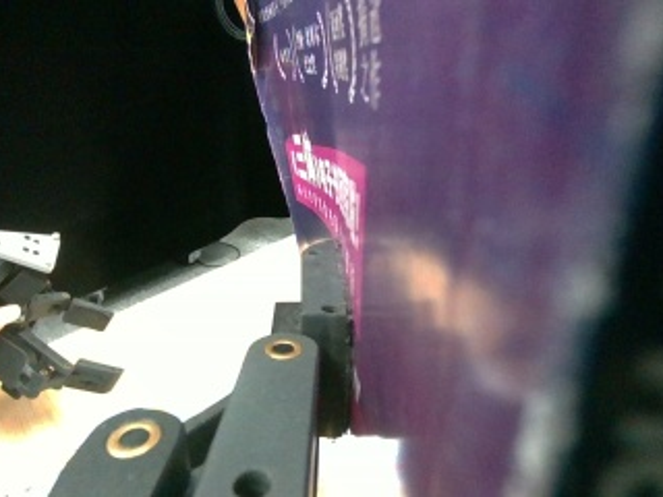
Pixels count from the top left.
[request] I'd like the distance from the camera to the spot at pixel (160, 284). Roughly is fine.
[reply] 159 cm
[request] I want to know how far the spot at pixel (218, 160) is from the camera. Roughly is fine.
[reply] 155 cm
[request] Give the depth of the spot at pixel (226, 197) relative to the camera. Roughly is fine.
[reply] 164 cm
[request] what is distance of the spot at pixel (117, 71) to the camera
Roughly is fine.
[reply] 120 cm
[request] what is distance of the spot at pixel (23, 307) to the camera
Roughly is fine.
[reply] 33 cm
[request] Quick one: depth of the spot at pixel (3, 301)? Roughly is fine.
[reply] 32 cm
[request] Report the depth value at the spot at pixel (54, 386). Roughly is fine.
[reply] 33 cm
